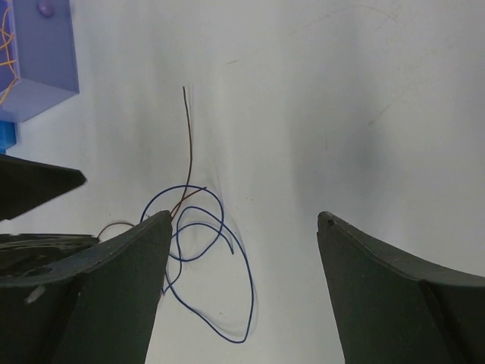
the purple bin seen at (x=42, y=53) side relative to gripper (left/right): Left.
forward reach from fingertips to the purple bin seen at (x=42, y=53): 29.8 centimetres.
